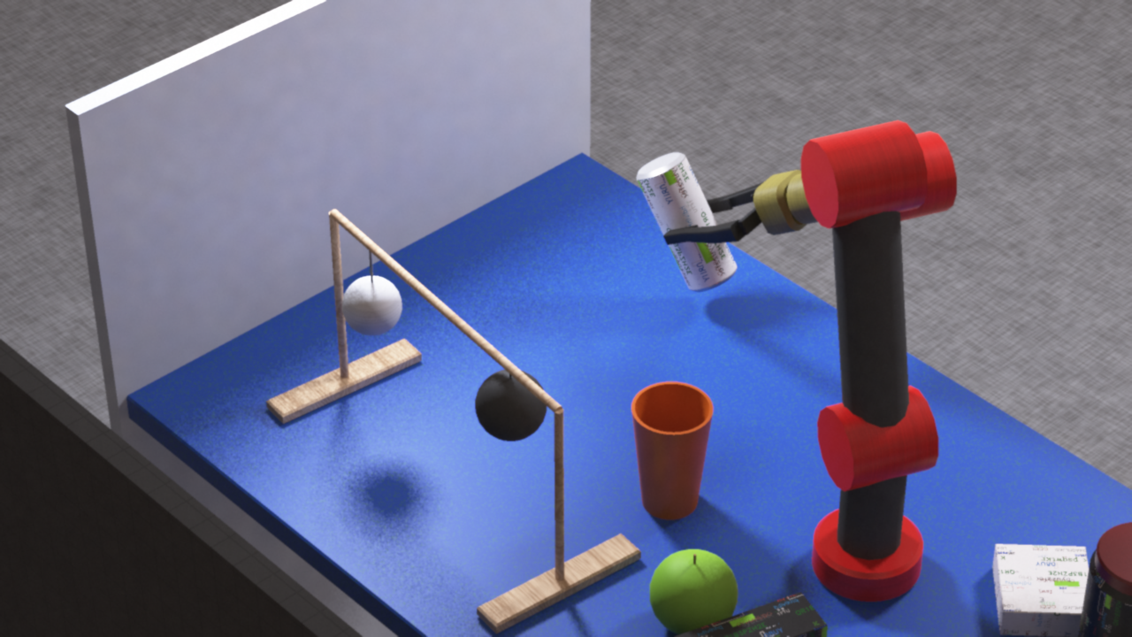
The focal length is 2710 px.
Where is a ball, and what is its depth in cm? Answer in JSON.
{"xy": [508, 407], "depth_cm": 232.7}
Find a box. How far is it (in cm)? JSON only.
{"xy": [1039, 589], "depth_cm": 236.9}
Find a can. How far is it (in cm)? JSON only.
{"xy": [683, 211], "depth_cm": 266.3}
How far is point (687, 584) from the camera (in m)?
2.323
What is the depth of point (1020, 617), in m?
2.352
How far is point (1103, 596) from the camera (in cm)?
223.3
